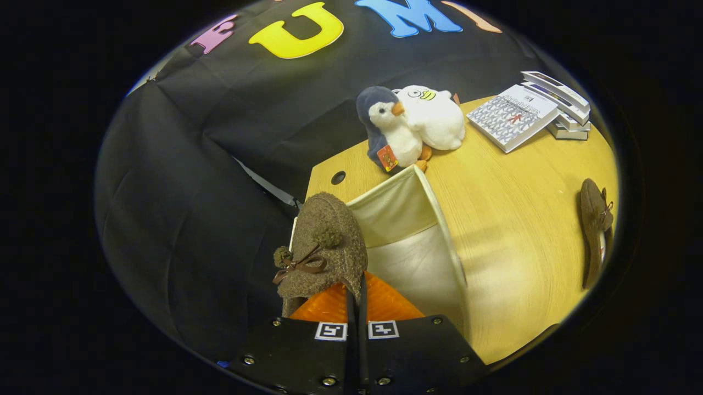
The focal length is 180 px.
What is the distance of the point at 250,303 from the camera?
1.783 feet

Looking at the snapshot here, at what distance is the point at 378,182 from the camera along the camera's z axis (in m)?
0.461

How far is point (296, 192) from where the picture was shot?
0.946 m

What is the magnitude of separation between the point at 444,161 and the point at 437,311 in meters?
0.358

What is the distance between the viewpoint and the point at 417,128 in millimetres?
325

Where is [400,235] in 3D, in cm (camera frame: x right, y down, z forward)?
(7.9, 6.3, 30.7)

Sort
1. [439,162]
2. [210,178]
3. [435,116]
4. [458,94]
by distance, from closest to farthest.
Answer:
1. [435,116]
2. [439,162]
3. [458,94]
4. [210,178]

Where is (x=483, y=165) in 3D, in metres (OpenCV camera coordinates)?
(0.277, -0.097, 0.312)

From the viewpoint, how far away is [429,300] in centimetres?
23.6

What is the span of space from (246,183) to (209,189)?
194 mm

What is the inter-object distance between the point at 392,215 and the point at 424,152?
23.2cm

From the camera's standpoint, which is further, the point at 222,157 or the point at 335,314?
the point at 222,157

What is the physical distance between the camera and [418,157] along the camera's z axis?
1.258 feet

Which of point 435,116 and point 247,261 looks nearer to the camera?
point 435,116

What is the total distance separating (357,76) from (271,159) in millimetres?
564

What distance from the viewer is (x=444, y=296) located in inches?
8.92

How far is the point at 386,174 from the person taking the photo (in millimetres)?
458

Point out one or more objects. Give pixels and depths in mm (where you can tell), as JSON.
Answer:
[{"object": "brown felt shoe", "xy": [324, 249]}, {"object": "open cream fabric storage box", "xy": [434, 219]}, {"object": "wooden table", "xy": [516, 219]}, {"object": "white plush toy", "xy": [434, 115], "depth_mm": 308}, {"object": "plush penguin", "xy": [387, 128], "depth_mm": 326}]
